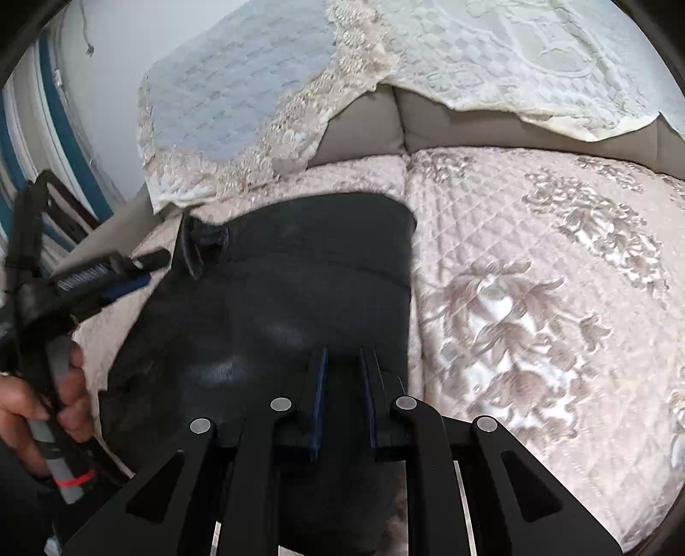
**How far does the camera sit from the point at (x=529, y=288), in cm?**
17.0 centimeters

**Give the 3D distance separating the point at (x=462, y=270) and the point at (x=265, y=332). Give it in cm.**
17.0 centimeters

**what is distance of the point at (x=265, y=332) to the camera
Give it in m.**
0.139 meters

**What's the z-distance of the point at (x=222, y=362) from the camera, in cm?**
13.3 centimeters

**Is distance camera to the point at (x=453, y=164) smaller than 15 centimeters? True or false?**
False

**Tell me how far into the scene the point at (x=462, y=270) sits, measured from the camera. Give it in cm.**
21.5 centimeters

